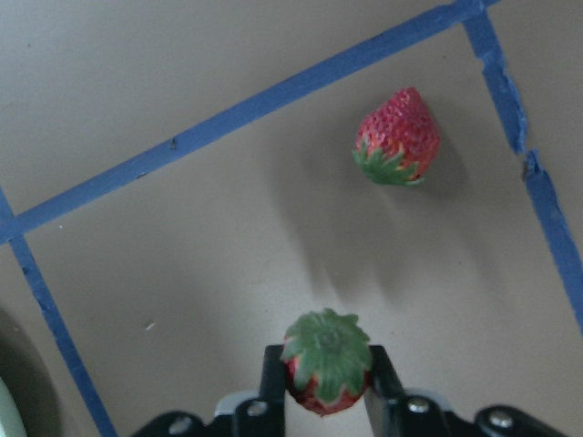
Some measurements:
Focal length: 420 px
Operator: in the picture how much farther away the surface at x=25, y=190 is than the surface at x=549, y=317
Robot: 0.034 meters
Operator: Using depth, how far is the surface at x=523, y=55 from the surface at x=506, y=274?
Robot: 0.089 meters
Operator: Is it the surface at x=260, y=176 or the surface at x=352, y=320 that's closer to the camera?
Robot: The surface at x=352, y=320
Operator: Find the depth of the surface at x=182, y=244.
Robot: 0.201 meters
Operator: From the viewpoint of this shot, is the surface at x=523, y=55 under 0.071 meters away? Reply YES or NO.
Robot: NO
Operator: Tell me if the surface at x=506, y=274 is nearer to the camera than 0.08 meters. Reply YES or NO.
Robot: NO
